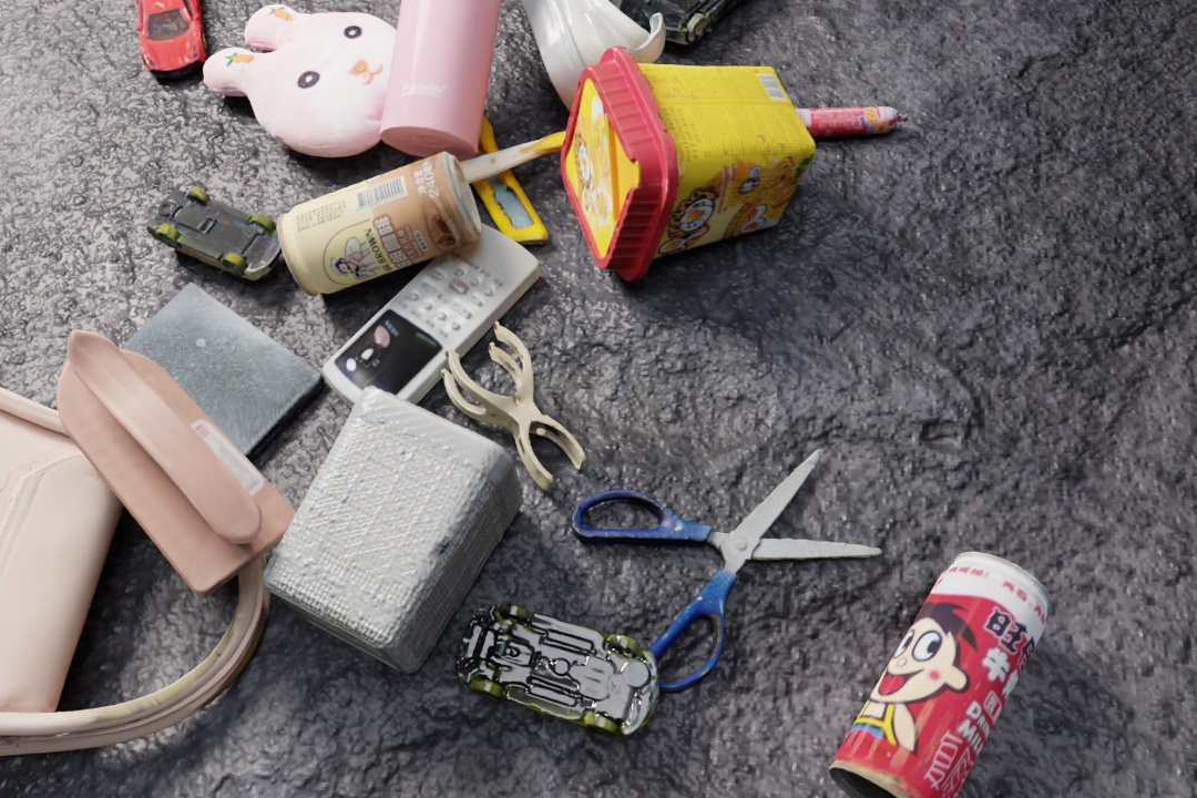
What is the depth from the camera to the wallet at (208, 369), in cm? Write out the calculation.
Edges: (160, 309), (288, 419)
Physical size parallel to the image plane: about 10.3 cm
Size in the image = sqrt((288 - 160)^2 + (419 - 309)^2) = 169 px
Focal length: about 1020 px
Depth = focal length * physical size / size in the image = 1020 * 10.3 / 169 = 62.2 cm
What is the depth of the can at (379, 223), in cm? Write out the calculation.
Edges: (284, 259), (470, 191)
Physical size parallel to the image plane: about 12.3 cm
Size in the image = sqrt((470 - 284)^2 + (259 - 191)^2) = 198 px
Depth = focal length * physical size / size in the image = 1020 * 12.3 / 198 = 63.4 cm
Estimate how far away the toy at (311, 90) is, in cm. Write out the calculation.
Edges: (203, 79), (389, 79)
Physical size parallel to the image plane: about 13.1 cm
Size in the image = 389 - 203 = 186 px
Depth = focal length * physical size / size in the image = 1020 * 13.1 / 186 = 71.8 cm
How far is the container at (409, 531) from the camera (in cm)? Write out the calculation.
Edges: (457, 424), (338, 639)
Physical size parallel to the image plane: about 12.9 cm
Size in the image = sqrt((457 - 338)^2 + (639 - 424)^2) = 246 px
Depth = focal length * physical size / size in the image = 1020 * 12.9 / 246 = 53.5 cm
